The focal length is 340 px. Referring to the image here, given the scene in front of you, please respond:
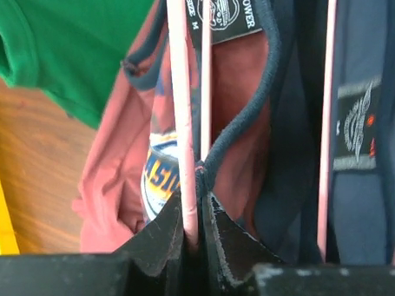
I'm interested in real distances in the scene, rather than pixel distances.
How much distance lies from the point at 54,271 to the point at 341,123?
0.483 ft

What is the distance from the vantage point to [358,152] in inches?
5.63

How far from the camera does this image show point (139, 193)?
0.429 m

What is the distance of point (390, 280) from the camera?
3.2 centimetres

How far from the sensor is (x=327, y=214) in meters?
0.161

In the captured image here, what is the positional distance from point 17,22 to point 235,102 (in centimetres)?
18.8

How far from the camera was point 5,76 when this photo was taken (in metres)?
0.306

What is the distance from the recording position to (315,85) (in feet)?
0.813

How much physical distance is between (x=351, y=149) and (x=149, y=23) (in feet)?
0.817

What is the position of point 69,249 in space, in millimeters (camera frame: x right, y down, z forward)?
(-210, 166, 552)

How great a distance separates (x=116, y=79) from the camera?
37.6 centimetres

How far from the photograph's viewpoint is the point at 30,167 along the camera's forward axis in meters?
0.599

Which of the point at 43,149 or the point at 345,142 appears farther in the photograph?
the point at 43,149

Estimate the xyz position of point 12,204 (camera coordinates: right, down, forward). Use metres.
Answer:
(-0.325, 0.099, 0.592)

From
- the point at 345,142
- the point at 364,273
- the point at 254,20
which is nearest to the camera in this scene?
the point at 364,273

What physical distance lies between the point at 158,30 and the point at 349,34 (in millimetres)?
205

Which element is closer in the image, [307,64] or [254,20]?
[254,20]

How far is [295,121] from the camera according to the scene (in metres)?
0.260

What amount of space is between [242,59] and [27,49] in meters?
0.191

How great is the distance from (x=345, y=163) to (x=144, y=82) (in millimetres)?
235

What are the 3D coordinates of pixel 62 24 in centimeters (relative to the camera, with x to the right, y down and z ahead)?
(-11.4, -10.4, 28.9)

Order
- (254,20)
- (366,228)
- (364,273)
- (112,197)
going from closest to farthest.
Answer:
(364,273) → (366,228) → (254,20) → (112,197)

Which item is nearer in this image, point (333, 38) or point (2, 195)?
point (333, 38)
